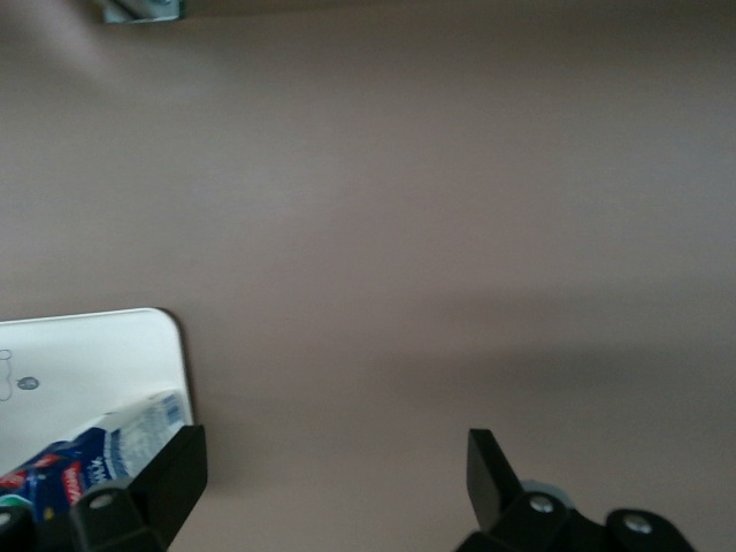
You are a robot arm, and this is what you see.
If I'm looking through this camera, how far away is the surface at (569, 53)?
I'd say 43.9 centimetres.

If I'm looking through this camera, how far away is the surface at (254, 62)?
I'd say 46.8 centimetres.

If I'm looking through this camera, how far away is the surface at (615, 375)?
I'd say 46.6 centimetres.

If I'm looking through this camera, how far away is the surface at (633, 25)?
I'd say 43.2 centimetres.

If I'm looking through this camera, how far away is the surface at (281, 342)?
I'd say 49.5 centimetres.

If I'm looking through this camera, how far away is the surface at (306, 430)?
I'd say 50.3 centimetres.

